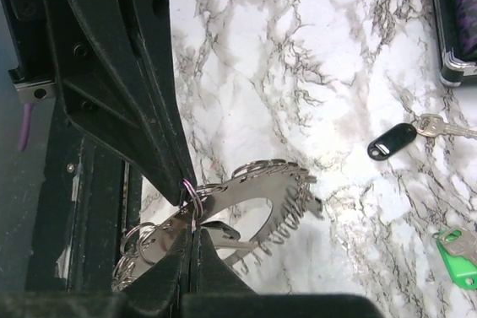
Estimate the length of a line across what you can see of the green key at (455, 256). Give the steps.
True size ≈ 4.5 cm
Edge pixels: (455, 228), (455, 283)
Size in pixels = 283 - 228 = 55 px
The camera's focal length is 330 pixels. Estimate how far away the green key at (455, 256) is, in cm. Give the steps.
Distance = focal length * true size / size in pixels = 330 * 4.5 / 55 = 27.0 cm
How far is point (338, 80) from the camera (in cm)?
36.3
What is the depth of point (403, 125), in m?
0.319
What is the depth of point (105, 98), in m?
0.153
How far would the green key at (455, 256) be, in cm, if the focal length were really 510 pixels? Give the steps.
Distance = focal length * true size / size in pixels = 510 * 4.5 / 55 = 41.7 cm
